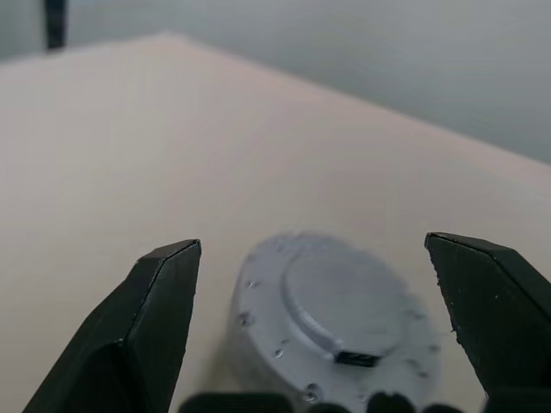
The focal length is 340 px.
Camera distance of point (365, 322)? Measure in inches. Format: JSON

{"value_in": 4.6}

Distance from camera to point (256, 277): does it exceed 3 inches? Format: JSON

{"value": true}

How far is point (285, 360) from me, looking through this camera? Measure in inches. Format: JSON

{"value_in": 4.2}

How far is point (168, 383) from me, looking through this camera? Measure in inches. Format: JSON

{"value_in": 2.8}

Between point (181, 303) and point (511, 325), how far is it? Measure in inches. Format: JSON

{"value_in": 2.8}

How far would I have to move to get from point (285, 360) to point (168, 383) in a straight line? Measure in inches. Format: JSON

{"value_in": 1.8}

